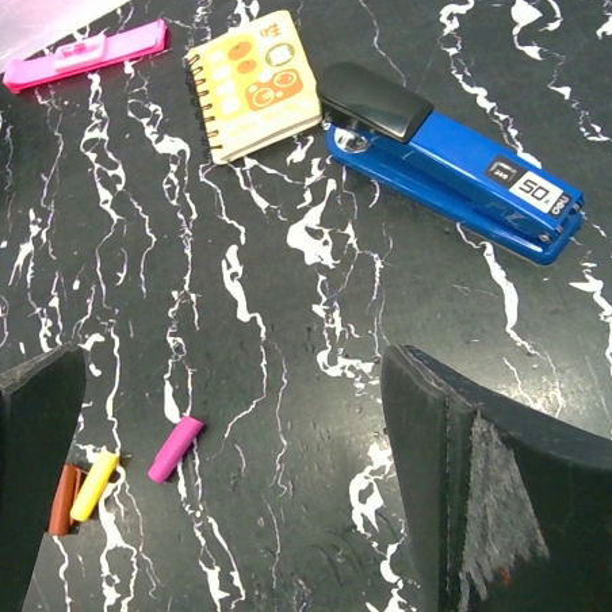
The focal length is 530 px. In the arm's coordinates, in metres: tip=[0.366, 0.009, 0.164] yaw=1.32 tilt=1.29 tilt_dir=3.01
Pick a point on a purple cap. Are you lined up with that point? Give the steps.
Purple cap: at (176, 444)
Where the gripper would land, going straight down: (352, 425)
Error right in the image ≈ -0.097 m
Error up in the image ≈ -0.006 m
Image right, in the arm's axes = (cos(yaw), sin(yaw)) = (cos(1.32), sin(1.32)) = (0.248, 0.969)
Image up, in the arm's axes = (-sin(yaw), cos(yaw)) = (-0.969, 0.248)
Move = error right × image right + error up × image up = -0.097 × (0.248, 0.969) + (-0.006) × (-0.969, 0.248) = (-0.018, -0.095) m
Target = tip + move = (0.366, 0.009) + (-0.018, -0.095) = (0.348, -0.086) m
Length of the move = √((-0.018)² + (-0.095)²) = 0.097 m
Lined up (within 0.02 m)? 0.097 ≥ 0.02, so no
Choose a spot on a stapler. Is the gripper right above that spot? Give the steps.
Stapler: at (387, 133)
Where the gripper would land, going straight down: (352, 425)
Error right in the image ≈ 0.041 m
Error up in the image ≈ 0.133 m
Image right, in the arm's axes = (cos(yaw), sin(yaw)) = (cos(1.32), sin(1.32)) = (0.248, 0.969)
Image up, in the arm's axes = (-sin(yaw), cos(yaw)) = (-0.969, 0.248)
Move = error right × image right + error up × image up = 0.041 × (0.248, 0.969) + 0.133 × (-0.969, 0.248) = (-0.119, 0.073) m
Target = tip + move = (0.366, 0.009) + (-0.119, 0.073) = (0.247, 0.082) m
Length of the move = √((-0.119)² + 0.073²) = 0.140 m
Lined up (within 0.02 m)? 0.140 ≥ 0.02, so no
